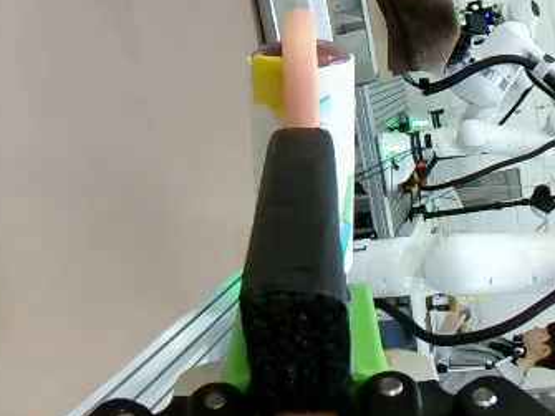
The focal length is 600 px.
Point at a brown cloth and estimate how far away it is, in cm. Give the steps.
Pixel: (416, 4)
Edge pixels: (388, 31), (457, 18)
Span in pixels = sqrt((457 - 388)**2 + (31 - 18)**2) = 70 px
Physical span ~ 10.6 cm
Distance from the camera = focal length * physical span / span in pixels = 600 * 10.6 / 70 = 90.9 cm
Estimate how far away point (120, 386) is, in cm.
45.3
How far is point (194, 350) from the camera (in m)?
0.57
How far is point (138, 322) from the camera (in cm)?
49.1
